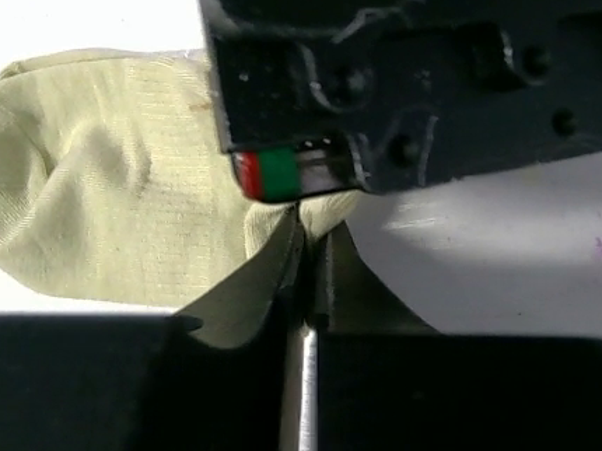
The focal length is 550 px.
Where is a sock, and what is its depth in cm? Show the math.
Location: (105, 195)
Endpoints: (108, 299), (131, 55)
Size in pixels = √((131 − 108)² + (299 − 55)²) = 245 px
True size ≈ 7.6 cm
Depth = focal length × true size ÷ size in pixels = 550 × 7.6 ÷ 245 = 17.1 cm
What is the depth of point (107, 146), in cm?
16.8
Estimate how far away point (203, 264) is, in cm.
16.0
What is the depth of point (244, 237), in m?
0.156
